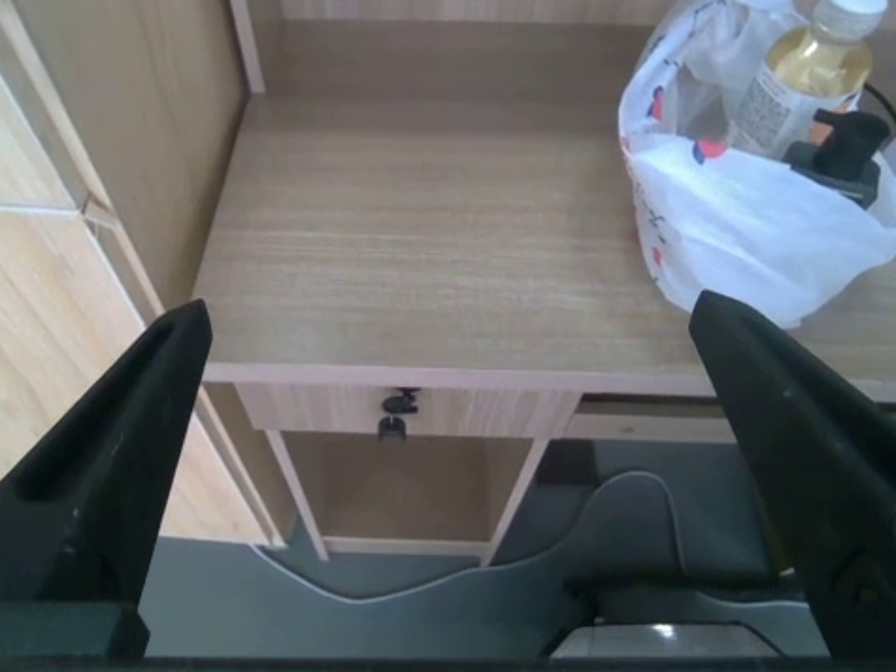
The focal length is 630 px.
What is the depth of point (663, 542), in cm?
109.8
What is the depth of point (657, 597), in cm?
104.9
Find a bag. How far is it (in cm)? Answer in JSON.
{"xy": [753, 235], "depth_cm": 42.3}
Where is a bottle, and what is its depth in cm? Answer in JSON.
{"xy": [815, 68], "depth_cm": 44.3}
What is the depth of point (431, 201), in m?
0.558
